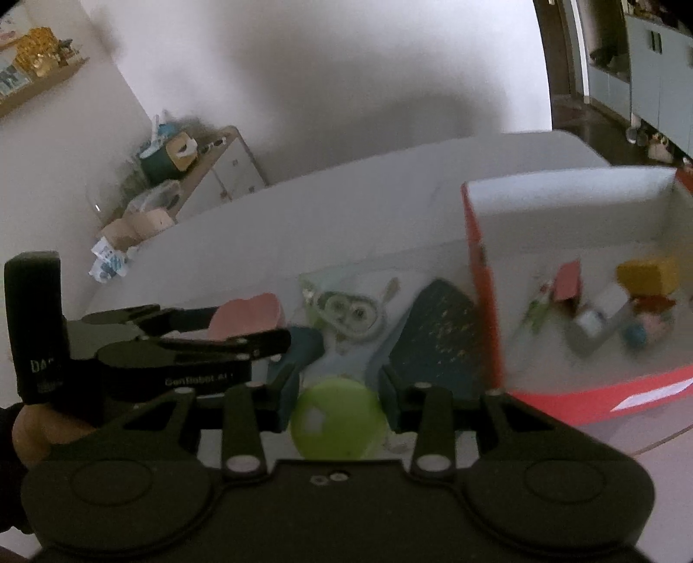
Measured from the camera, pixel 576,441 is 2.1 inches away.
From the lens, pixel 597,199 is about 9.8 inches away.
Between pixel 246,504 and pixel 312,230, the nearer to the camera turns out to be pixel 246,504.
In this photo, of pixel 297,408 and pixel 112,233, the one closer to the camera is pixel 297,408.
